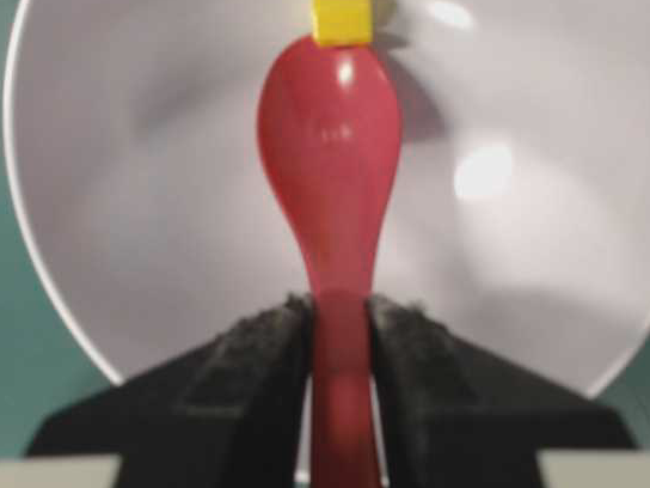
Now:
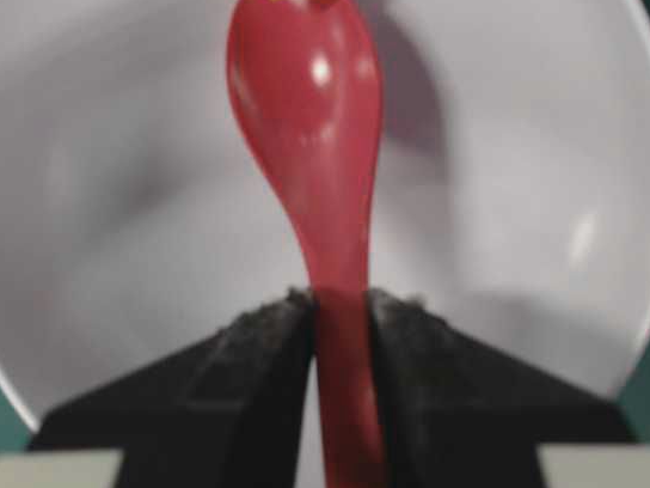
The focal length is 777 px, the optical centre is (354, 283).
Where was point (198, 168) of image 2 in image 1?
[237, 96]
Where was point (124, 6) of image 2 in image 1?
out of view
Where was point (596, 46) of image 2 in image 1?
[642, 4]
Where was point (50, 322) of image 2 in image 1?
[98, 246]
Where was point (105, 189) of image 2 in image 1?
[148, 117]
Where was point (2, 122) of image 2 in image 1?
[54, 53]
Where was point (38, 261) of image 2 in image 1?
[87, 187]
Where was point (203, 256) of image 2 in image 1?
[239, 183]
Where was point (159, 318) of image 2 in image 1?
[198, 243]
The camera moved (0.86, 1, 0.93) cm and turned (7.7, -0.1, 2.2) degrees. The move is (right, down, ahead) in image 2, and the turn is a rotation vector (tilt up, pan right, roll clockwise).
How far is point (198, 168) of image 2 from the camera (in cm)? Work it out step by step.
Match in image 1: (237, 96)
Lens distortion: small
Corrected for the turn = (237, 96) rotated by (-7.7, 0.1, -2.2) degrees = (236, 208)
Parallax in y = 208 - 168 = 40 px
Pixels from centre = 208 - 283 = -75 px
Depth = (focal length * move down - pixels from centre * move ahead) / parallax = (777 * 1 - (-75) * 0.93) / 40 = (777 - (-69.75)) / 40 = 846.75 / 40 = 21.2 cm
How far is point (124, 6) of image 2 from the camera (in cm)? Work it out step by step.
Match in image 1: out of view, so can't triangulate
Depth ~ 17.9 cm
